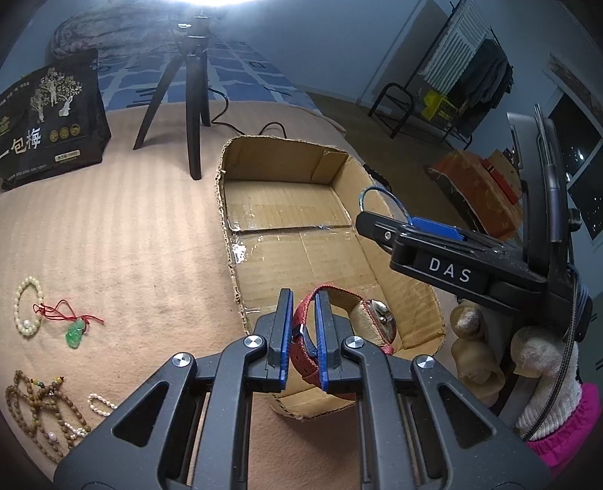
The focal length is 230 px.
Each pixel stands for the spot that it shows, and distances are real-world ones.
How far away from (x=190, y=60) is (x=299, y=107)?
359 mm

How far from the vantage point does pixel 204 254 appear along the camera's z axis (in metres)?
0.210

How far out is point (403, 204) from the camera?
1.054m

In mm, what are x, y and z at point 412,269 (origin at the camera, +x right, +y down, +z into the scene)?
(55, 16, 105)

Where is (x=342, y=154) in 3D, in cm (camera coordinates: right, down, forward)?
(5.3, -11.0, 29.1)

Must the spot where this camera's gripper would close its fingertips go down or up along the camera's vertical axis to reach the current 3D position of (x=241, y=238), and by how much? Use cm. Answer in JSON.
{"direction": "up", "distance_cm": 3.4}

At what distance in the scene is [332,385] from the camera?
2.47 inches

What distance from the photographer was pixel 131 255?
0.178 meters

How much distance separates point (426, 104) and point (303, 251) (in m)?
2.086

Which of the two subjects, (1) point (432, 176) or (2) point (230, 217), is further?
(1) point (432, 176)

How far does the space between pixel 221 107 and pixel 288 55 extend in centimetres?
134.3

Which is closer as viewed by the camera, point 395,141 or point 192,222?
point 192,222

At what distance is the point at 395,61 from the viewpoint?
1.486 m

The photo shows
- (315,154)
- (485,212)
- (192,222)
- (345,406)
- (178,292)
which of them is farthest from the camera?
(485,212)

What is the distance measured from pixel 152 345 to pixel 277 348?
0.463 ft

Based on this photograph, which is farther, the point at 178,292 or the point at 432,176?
the point at 432,176

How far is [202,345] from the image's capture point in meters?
0.162

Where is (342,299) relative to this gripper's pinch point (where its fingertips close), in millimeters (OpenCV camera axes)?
(25, 2, 5)

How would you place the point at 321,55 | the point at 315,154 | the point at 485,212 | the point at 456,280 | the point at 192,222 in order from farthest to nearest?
1. the point at 321,55
2. the point at 485,212
3. the point at 315,154
4. the point at 192,222
5. the point at 456,280

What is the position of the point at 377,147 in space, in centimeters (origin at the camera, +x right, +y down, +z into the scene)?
(48.2, -58.0, 135.5)

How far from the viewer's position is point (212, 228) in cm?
23.1

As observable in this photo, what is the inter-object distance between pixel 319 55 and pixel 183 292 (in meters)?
1.816

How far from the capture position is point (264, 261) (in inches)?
8.79

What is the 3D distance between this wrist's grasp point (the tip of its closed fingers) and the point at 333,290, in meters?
0.019

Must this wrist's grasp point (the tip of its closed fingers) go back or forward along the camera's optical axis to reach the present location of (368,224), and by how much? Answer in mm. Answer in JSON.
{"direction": "forward", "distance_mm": 32}

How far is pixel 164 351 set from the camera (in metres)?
0.146

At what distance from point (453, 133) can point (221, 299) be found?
2.831 metres
